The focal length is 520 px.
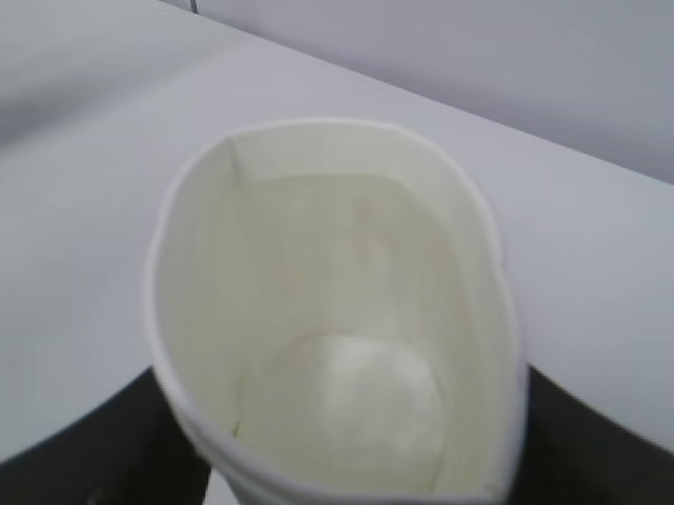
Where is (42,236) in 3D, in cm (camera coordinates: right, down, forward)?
(-14.0, 0.1, 24.7)

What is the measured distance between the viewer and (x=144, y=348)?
0.201 metres

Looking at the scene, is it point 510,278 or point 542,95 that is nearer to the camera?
point 510,278

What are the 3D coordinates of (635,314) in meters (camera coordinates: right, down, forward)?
(0.116, 0.032, 0.204)

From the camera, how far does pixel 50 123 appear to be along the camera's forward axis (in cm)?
31.5

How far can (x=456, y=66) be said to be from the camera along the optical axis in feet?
1.011

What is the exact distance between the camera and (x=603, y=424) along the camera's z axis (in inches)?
2.92

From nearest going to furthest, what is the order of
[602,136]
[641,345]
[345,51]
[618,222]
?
[641,345]
[618,222]
[602,136]
[345,51]

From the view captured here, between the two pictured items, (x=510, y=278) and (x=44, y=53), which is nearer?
(x=510, y=278)

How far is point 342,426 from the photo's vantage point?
161mm

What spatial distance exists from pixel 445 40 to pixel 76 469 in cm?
29.2

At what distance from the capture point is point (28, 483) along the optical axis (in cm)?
6.1

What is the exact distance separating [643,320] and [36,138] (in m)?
0.325

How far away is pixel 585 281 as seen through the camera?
216 millimetres

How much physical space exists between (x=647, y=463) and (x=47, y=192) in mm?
284

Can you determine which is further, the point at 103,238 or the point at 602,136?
the point at 602,136

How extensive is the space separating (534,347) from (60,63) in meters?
0.363

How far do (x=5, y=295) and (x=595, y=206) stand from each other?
267mm

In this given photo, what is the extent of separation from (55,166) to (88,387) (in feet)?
0.484

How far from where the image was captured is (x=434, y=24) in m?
0.300

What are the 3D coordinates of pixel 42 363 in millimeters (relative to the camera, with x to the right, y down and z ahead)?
(-113, 49, 198)

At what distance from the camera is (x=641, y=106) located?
0.259m

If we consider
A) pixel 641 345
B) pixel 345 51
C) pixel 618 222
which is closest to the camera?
pixel 641 345
